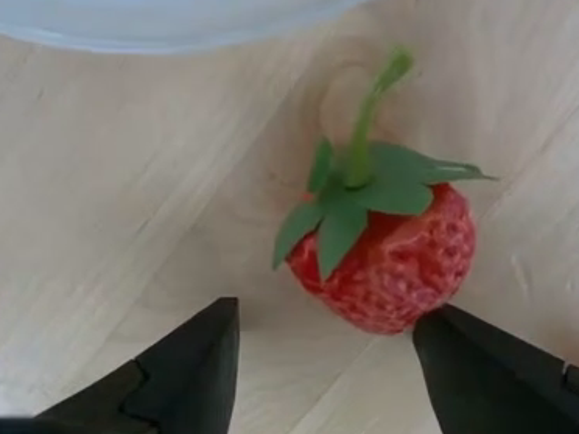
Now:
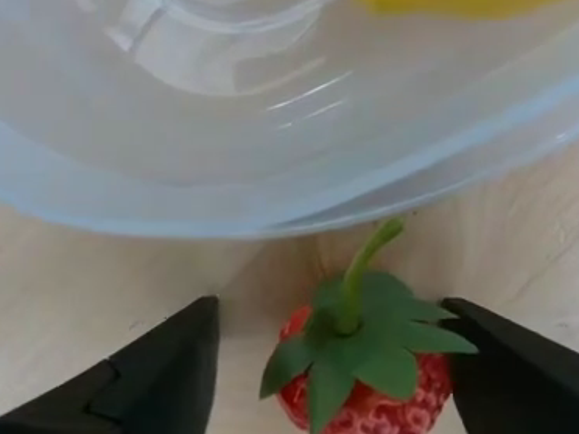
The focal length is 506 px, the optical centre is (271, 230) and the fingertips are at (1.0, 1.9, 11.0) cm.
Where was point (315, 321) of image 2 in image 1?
[324, 185]
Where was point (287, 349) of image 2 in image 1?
[295, 215]
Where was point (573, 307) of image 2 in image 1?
out of view
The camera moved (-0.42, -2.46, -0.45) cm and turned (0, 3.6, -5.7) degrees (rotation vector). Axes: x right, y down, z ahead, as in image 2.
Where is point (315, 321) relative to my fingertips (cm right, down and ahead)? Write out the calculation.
Same point in image 1: (324, 185)
Lens distortion: small
With the camera's turn undone = (324, 185) rotated by (0, -3.6, 5.7) degrees = (296, 189)
Disparity in y = 189 - 321 = -132 px
Pixels from centre = 189 - 230 = -41 px
Depth = (focal length × move down - pixels from centre × move ahead) / disparity = (506 × (-2.46) - (-41) × (-0.45)) / (-132) = (-1244.76 - 18.45) / (-132) = -1263.21 / (-132) = 9.6 cm
Right of the camera = (x - centre x) × depth / focal length = (315 - 271) × 9.6 / 506 = 0.8 cm
Down from the camera = (y - centre y) × depth / focal length = (321 - 230) × 9.6 / 506 = 1.7 cm
Offset = (right, down, depth) - fingertips = (0.8, 1.7, 9.6) - (1.0, 1.9, 11.0) = (-0.2, -0.2, -1.4) cm
Is that point where the fingertips would close? yes
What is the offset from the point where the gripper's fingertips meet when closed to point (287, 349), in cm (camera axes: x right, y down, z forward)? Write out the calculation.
Same point in image 1: (295, 215)
Lens distortion: small
With the camera's turn undone = (295, 215) rotated by (0, -3.6, 5.7) degrees = (265, 216)
Disparity in y = 216 - 349 = -133 px
Pixels from centre = 216 - 230 = -14 px
Depth = (focal length × move down - pixels from centre × move ahead) / disparity = (506 × (-2.46) - (-14) × (-0.45)) / (-133) = (-1244.76 - 6.3) / (-133) = -1251.06 / (-133) = 9.4 cm
Right of the camera = (x - centre x) × depth / focal length = (287 - 271) × 9.4 / 506 = 0.3 cm
Down from the camera = (y - centre y) × depth / focal length = (349 - 230) × 9.4 / 506 = 2.2 cm
Offset = (right, down, depth) - fingertips = (0.3, 2.2, 9.4) - (1.0, 1.9, 11.0) = (-0.7, 0.3, -1.6) cm
Is that point where the fingertips would close? yes
